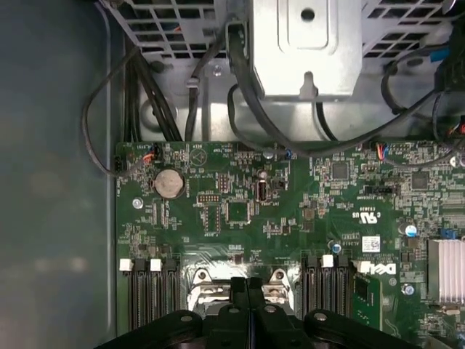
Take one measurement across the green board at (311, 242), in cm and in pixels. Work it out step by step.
True size ≈ 22.3 cm
Endpoints: (117, 236), (425, 246)
Size in pixels = √((425 − 117)² + (246 − 236)²) = 308 px
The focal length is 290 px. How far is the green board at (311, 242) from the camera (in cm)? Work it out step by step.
Distance from the camera = focal length × true size ÷ size in pixels = 290 × 22.3 ÷ 308 = 21.0 cm
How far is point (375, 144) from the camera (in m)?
0.192
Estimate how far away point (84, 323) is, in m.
0.169
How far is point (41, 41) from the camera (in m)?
0.131
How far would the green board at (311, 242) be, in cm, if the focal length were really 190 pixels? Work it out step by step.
Distance from the camera = focal length × true size ÷ size in pixels = 190 × 22.3 ÷ 308 = 13.8 cm
